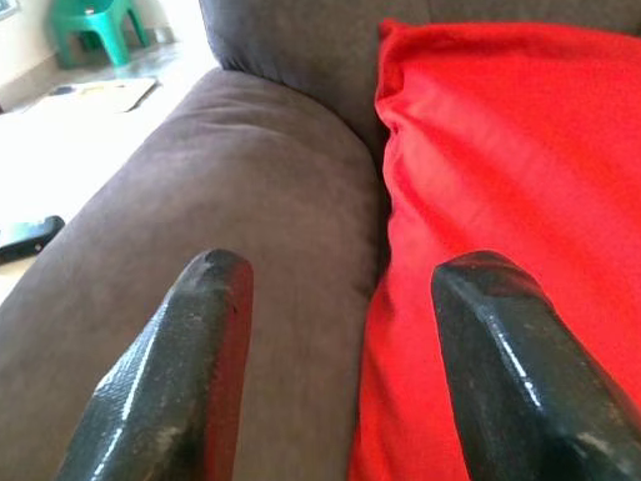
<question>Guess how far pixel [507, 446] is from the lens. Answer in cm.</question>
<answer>6.7 cm or so.</answer>
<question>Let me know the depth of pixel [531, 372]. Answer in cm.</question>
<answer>Approximately 6.3 cm.</answer>
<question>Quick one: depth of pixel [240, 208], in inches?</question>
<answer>The depth is 16.0 in.</answer>
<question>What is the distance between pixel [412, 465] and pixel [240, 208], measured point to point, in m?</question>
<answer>The distance is about 0.230 m.</answer>
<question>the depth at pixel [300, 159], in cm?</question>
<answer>50.7 cm, roughly.</answer>
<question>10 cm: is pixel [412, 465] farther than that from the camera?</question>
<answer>Yes</answer>
